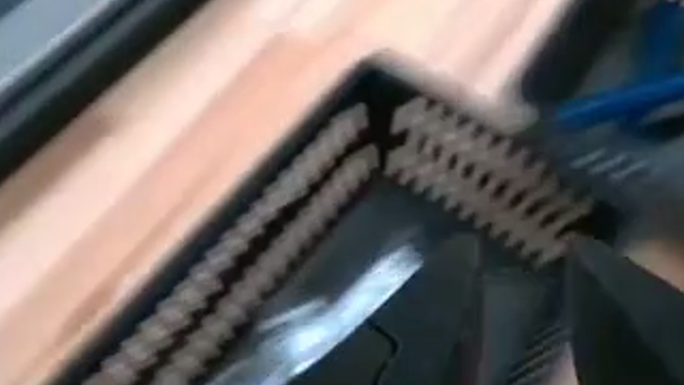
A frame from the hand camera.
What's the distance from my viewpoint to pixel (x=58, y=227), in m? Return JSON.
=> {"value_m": 0.290}
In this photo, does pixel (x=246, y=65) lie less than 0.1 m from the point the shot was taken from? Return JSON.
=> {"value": false}
